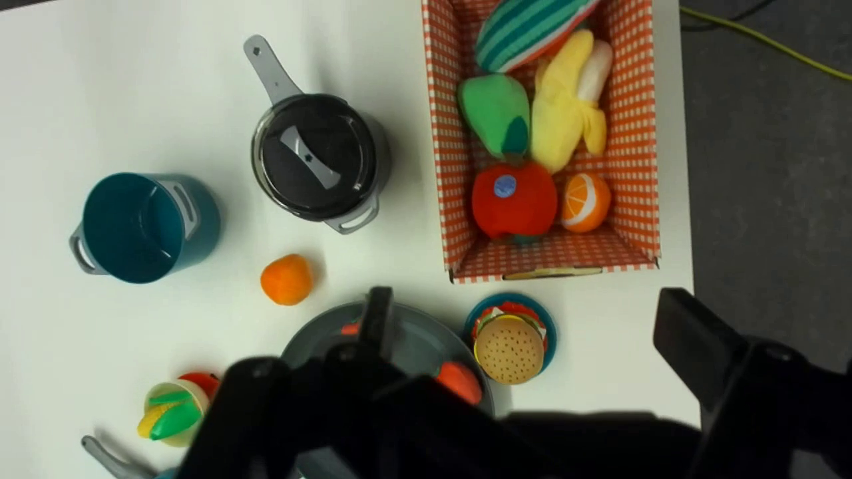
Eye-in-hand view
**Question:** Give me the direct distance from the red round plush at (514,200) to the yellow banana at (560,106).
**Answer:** approximately 92 millimeters

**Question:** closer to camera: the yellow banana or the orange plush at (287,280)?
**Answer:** the yellow banana

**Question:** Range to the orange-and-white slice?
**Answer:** approximately 458 millimeters

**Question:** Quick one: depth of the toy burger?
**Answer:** approximately 480 millimeters

